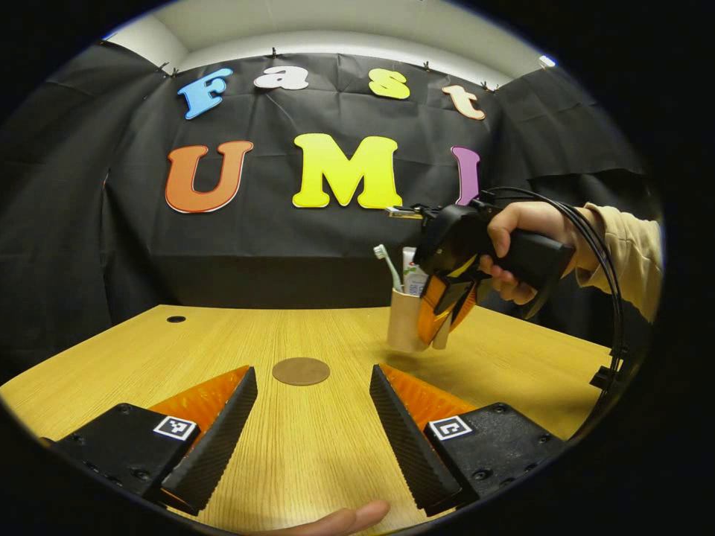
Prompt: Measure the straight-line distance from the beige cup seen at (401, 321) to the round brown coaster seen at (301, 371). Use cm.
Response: 17.2

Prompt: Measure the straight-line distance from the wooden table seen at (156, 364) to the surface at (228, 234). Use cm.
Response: 46.2

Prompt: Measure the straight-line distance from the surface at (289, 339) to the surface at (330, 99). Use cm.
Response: 91.0

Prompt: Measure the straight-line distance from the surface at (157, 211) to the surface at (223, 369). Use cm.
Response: 60.3

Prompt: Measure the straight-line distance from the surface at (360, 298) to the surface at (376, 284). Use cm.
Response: 6.8

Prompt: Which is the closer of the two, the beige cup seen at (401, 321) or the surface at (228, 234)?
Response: beige cup seen at (401, 321)

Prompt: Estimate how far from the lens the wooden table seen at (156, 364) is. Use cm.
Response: 24.2

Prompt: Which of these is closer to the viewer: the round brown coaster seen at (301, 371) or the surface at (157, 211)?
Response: round brown coaster seen at (301, 371)

